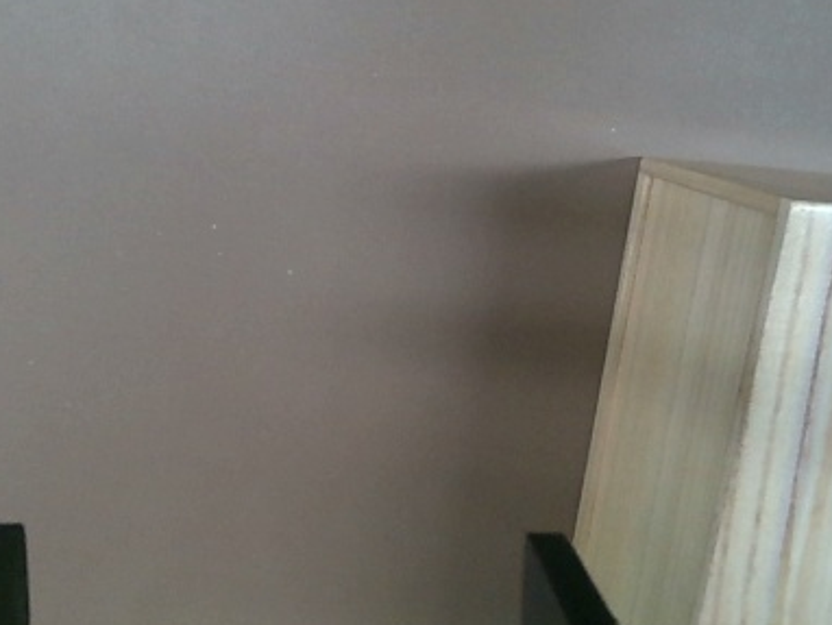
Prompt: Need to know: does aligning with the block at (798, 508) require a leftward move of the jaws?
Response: no

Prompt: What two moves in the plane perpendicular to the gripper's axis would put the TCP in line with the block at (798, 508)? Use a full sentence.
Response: Aligning the claw with the block at (798, 508) in the gripper frame takes 263 mm to the right and 96 mm down.

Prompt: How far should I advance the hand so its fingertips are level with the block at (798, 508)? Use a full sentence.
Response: The forward offset of the block at (798, 508) from the gripper's fingertips along the gripper's pointing direction is 281 mm.

